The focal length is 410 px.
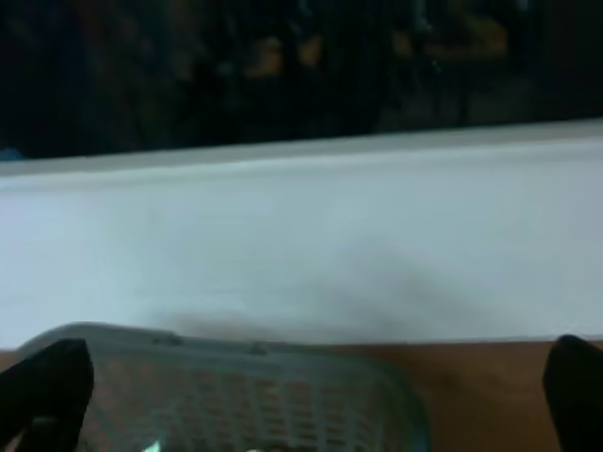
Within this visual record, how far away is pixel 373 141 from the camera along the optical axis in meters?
0.545

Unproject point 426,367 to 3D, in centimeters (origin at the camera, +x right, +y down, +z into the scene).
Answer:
(21.4, 24.2, 68.6)

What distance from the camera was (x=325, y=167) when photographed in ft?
1.753

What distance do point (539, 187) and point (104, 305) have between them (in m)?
0.729

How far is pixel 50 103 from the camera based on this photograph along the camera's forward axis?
653 millimetres

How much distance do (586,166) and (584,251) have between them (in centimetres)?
14.8

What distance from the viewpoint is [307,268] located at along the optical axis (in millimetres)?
643

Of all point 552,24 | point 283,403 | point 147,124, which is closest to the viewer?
point 283,403

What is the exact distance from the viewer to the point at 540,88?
0.559m

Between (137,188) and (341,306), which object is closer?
(137,188)

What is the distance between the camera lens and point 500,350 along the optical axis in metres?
0.689

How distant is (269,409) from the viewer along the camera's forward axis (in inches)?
18.22

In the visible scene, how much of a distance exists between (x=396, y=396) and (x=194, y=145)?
48.9 cm

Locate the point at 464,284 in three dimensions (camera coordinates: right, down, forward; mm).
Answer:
(263, 94, 643)

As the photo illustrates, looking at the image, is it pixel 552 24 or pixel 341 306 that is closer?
pixel 552 24

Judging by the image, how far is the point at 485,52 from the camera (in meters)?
0.546

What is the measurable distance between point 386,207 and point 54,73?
53.2 centimetres

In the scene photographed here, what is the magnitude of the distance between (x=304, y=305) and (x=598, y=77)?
21.87 inches

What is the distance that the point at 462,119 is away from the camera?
0.595 metres

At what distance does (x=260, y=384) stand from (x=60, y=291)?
47.6 cm

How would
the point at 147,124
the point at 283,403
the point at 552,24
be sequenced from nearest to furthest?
the point at 283,403, the point at 552,24, the point at 147,124

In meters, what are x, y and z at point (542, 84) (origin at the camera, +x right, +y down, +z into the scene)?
(0.342, -0.201, 0.556)

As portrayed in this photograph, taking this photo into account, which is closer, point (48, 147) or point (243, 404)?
point (243, 404)
